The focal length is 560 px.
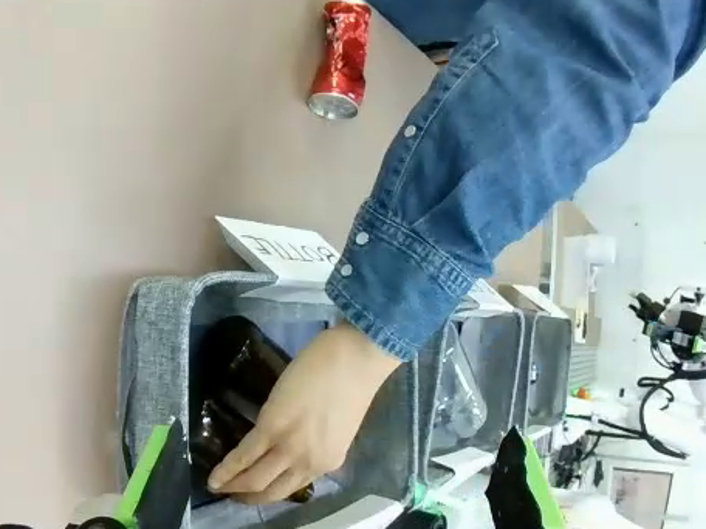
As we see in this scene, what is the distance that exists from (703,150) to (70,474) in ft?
12.161

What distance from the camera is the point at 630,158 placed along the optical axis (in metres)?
3.270

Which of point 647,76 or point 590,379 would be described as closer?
point 647,76

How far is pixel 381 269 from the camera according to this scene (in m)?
0.357

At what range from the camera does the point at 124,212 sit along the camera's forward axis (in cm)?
39.3

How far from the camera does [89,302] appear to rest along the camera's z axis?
1.207 ft

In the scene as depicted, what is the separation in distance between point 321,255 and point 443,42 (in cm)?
46.5

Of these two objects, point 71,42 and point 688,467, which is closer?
point 71,42

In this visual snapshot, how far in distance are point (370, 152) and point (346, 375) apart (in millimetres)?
362

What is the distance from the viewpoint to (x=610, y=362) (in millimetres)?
3117

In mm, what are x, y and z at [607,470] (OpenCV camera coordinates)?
(1384, 1066, 2650)

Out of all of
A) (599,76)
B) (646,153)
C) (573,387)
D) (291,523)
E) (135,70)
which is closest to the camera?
(599,76)

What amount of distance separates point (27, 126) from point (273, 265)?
0.208 m

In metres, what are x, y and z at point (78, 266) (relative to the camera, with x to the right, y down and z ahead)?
(-0.191, -0.001, 0.360)

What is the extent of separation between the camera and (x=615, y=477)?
2.558 metres

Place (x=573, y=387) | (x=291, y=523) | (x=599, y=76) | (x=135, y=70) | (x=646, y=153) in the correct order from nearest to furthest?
1. (x=599, y=76)
2. (x=135, y=70)
3. (x=291, y=523)
4. (x=573, y=387)
5. (x=646, y=153)

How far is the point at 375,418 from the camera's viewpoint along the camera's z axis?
1.890ft

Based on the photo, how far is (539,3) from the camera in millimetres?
352

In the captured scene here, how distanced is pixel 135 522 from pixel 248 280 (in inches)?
11.31

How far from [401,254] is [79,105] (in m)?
0.249

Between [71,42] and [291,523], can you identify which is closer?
[71,42]

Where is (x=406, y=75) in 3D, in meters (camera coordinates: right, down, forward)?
(0.076, -0.259, 0.738)

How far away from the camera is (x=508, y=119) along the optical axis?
0.341m
